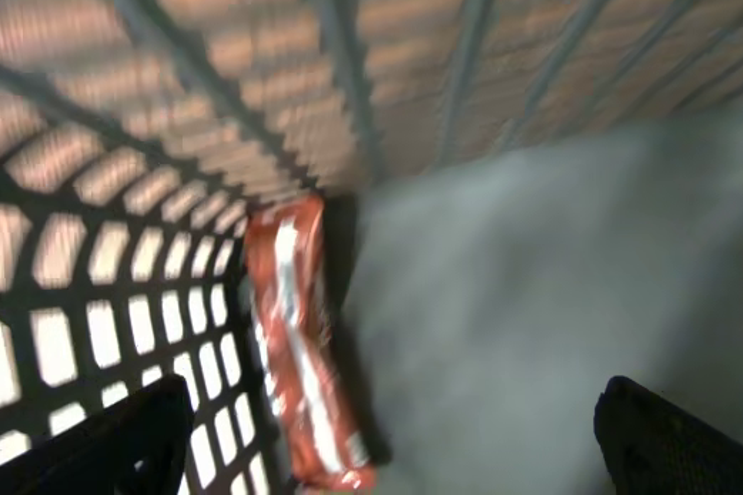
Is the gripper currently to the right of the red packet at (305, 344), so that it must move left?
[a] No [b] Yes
[b]
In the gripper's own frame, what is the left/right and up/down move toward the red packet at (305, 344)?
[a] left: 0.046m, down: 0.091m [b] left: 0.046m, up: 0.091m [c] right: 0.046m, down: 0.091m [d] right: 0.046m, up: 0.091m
[a]
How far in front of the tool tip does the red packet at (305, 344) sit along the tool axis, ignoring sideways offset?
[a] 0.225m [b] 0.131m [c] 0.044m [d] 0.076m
[b]
